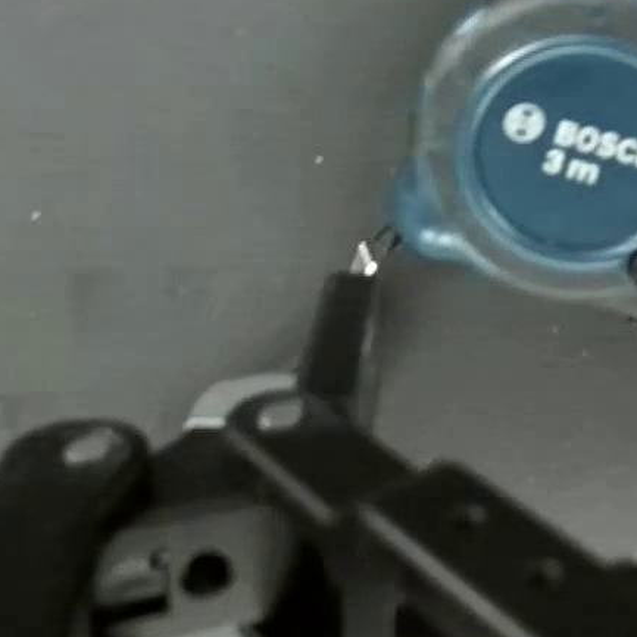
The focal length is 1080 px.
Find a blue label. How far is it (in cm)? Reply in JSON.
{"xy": [578, 144], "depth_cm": 18.1}
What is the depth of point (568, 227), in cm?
18.5
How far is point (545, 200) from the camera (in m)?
0.185
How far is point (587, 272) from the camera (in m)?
0.188
